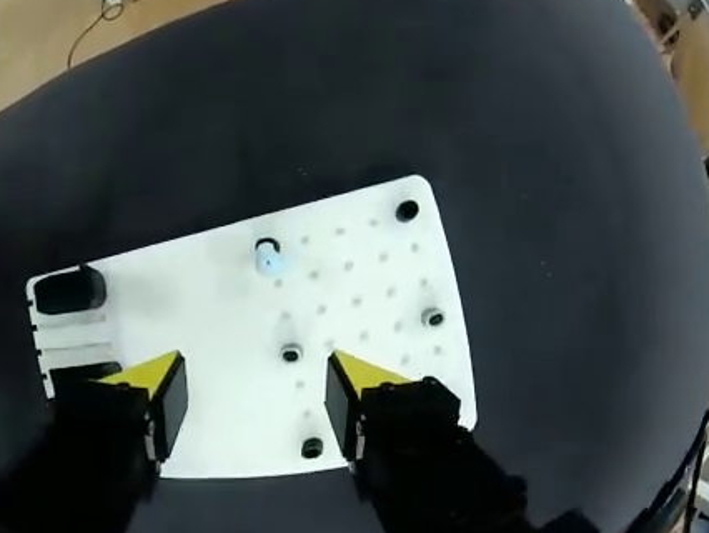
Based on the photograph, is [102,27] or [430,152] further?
[102,27]

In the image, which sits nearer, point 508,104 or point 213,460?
point 213,460

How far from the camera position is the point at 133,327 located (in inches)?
7.35

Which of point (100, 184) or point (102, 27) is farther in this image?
point (102, 27)

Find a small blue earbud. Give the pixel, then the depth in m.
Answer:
[268, 259], 0.188 m

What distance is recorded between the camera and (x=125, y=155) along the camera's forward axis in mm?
198

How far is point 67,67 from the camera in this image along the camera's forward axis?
942 mm

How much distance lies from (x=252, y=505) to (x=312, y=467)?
0.056m

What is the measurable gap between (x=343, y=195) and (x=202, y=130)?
0.338 ft

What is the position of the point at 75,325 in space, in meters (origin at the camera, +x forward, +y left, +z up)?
(0.184, 0.186, -0.047)

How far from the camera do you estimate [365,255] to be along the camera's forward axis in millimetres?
195

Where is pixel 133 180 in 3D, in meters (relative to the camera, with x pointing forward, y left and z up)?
(0.198, 0.146, 0.057)

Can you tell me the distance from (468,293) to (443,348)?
35 millimetres

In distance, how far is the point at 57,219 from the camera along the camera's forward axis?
193mm

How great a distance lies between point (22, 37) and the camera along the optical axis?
927 mm

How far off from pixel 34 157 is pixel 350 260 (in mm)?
276

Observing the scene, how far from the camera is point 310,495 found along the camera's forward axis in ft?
0.639

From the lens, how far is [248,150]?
0.201 metres
